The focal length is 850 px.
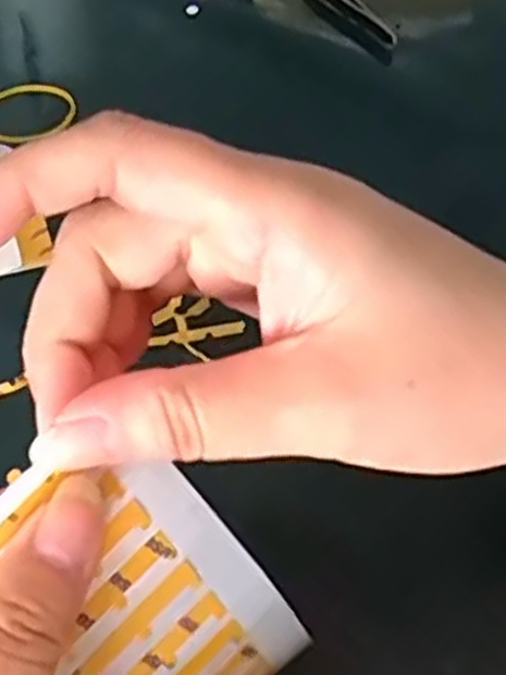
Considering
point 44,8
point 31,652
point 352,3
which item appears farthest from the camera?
point 44,8

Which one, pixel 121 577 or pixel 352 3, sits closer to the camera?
pixel 121 577

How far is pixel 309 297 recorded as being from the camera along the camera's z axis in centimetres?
18.2

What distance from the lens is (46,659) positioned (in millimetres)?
171

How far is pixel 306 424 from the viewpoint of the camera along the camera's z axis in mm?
180

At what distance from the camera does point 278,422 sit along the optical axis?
0.18m

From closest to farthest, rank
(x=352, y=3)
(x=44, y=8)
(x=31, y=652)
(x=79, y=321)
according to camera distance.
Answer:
(x=31, y=652)
(x=79, y=321)
(x=352, y=3)
(x=44, y=8)

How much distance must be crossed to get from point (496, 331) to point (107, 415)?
8.5 centimetres

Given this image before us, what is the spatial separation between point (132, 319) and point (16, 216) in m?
0.05

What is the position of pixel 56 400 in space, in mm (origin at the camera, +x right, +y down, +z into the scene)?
(-45, 14, 193)

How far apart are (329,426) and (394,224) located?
45mm

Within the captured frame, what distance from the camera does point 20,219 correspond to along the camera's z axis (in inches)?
6.86

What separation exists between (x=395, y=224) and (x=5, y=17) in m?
0.52

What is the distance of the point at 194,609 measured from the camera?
0.669 ft

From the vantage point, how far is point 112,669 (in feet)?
0.65

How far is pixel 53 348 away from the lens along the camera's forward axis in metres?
0.19

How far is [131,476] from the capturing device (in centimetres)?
19.9

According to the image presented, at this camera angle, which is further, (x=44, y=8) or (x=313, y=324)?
(x=44, y=8)

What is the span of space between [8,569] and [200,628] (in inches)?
2.02

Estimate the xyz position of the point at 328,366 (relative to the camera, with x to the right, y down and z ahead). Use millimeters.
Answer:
(15, 6, 179)

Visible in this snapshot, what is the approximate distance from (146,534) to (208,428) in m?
0.04

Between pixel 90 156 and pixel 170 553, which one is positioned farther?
pixel 170 553

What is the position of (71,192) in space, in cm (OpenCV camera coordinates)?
(-3.9, -3.1, 17.6)
